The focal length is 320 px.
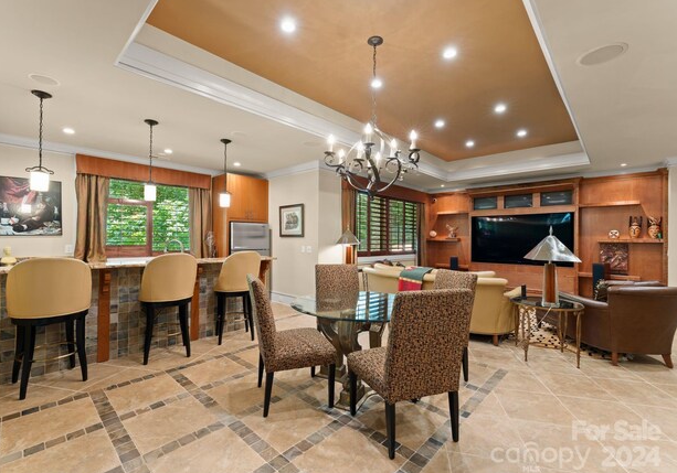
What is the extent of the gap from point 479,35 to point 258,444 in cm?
340

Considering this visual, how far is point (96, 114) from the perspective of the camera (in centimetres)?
344

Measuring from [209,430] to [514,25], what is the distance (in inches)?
144

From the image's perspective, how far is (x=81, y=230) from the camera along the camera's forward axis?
4.64m

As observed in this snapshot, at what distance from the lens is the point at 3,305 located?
103 inches

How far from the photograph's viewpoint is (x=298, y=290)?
5844 mm

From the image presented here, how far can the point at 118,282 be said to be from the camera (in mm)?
3257

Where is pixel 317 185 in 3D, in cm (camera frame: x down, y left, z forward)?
(-88, 37, 555)

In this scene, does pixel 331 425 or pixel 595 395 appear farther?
pixel 595 395

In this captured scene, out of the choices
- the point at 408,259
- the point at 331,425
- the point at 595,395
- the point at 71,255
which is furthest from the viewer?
the point at 408,259

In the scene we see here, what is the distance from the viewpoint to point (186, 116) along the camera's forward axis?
138 inches

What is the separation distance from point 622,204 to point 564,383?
186 inches

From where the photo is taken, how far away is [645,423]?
2264 millimetres

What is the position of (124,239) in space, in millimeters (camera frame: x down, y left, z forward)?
(56, 3491, 5130)

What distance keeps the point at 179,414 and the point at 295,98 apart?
10.9 ft

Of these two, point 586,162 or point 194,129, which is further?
point 586,162

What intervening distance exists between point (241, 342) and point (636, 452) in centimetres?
350

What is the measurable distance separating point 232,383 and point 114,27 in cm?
279

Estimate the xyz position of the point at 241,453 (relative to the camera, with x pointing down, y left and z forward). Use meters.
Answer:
(1.29, 0.58, 1.88)

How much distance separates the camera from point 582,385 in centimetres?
283

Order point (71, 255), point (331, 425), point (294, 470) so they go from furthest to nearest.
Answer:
point (71, 255)
point (331, 425)
point (294, 470)

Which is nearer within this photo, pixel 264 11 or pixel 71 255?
pixel 264 11

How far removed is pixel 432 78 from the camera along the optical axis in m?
3.31
